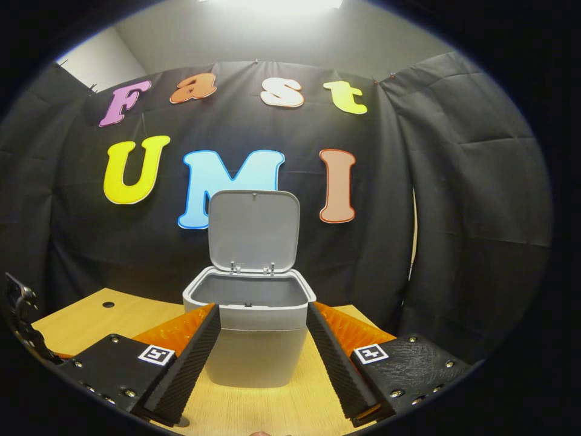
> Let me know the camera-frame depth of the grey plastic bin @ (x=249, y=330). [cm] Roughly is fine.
Roughly 20 centimeters.
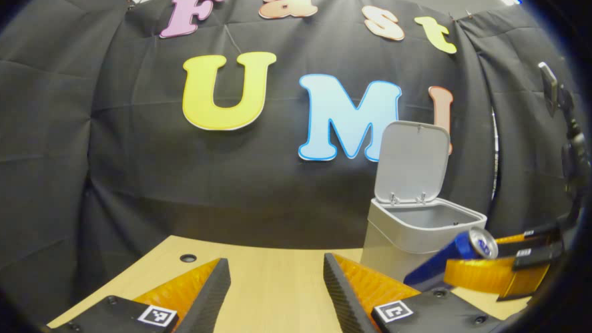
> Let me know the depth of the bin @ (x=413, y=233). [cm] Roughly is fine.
Roughly 32 centimeters.
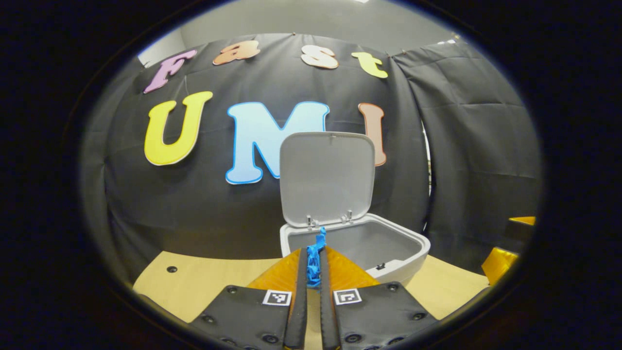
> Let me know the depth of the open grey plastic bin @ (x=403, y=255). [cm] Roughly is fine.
Roughly 24 centimeters.
